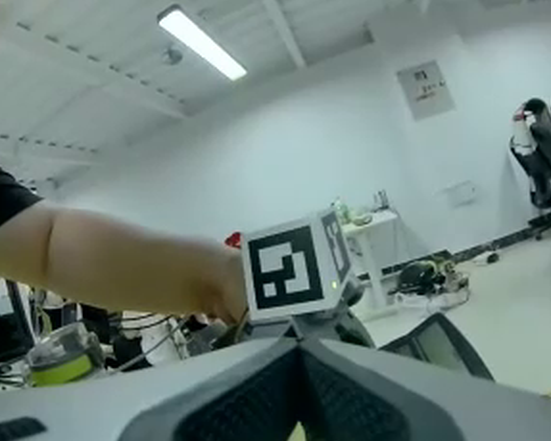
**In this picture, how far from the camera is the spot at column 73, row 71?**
It's about 2.13 metres away.

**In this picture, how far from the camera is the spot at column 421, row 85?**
It's about 2.71 metres away.

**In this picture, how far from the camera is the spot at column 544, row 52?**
It's about 2.22 metres away.

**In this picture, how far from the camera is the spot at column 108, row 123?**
It's about 3.66 metres away.

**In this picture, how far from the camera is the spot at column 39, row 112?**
It's about 2.77 metres away.

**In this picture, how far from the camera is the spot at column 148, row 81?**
It's about 3.02 metres away.

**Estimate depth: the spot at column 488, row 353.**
Approximately 1.23 metres.

